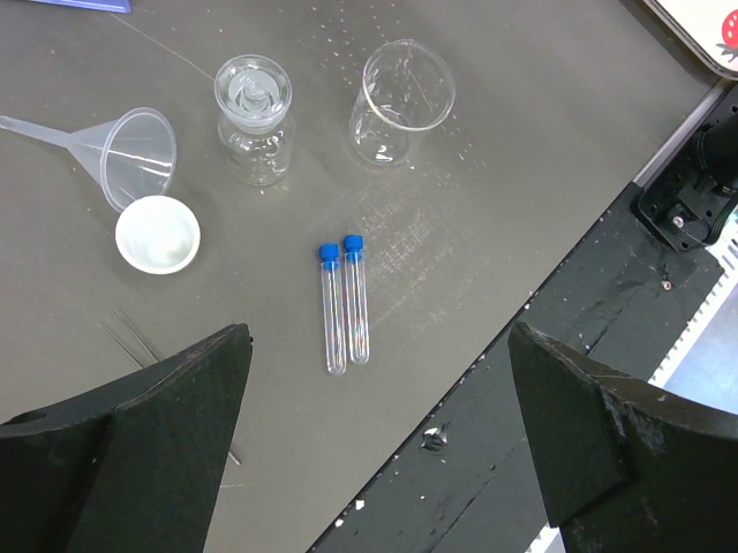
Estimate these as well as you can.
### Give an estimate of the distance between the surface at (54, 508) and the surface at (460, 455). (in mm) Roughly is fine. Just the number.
287

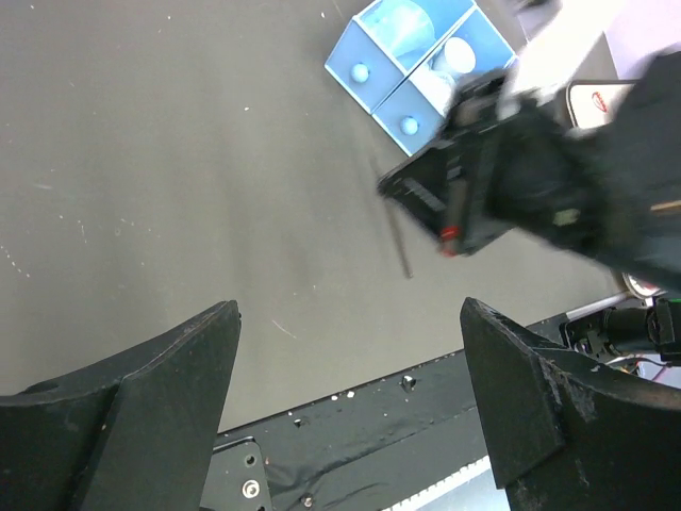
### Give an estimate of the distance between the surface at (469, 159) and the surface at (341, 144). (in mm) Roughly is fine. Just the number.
251

